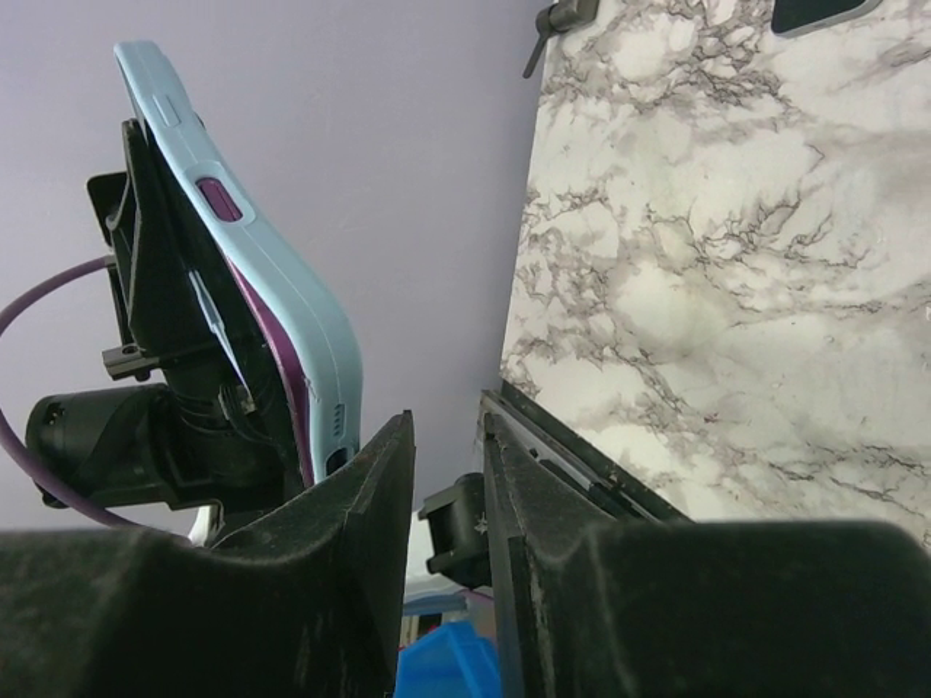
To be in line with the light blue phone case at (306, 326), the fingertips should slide 2.4 cm to the left.
